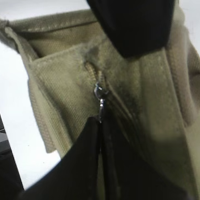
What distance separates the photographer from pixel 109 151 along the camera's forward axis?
0.085 m

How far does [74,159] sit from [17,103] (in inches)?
9.12

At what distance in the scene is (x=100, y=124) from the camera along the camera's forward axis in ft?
0.358

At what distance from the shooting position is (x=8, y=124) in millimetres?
283

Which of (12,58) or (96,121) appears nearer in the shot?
(96,121)

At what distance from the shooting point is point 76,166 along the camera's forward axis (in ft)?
0.243

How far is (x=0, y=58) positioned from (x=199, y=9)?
287 mm

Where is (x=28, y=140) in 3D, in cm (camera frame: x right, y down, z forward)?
(-9.4, 5.4, 27.7)

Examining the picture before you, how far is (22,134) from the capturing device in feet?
0.916

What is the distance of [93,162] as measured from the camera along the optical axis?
7.8cm

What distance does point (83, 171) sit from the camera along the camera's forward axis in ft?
0.231

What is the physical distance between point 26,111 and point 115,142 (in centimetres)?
22.1

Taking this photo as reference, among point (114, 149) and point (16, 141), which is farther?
point (16, 141)

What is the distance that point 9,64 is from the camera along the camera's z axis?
29.3cm

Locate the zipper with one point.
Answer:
(101,102)

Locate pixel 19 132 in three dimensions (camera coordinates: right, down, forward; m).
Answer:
(-0.108, 0.044, 0.280)
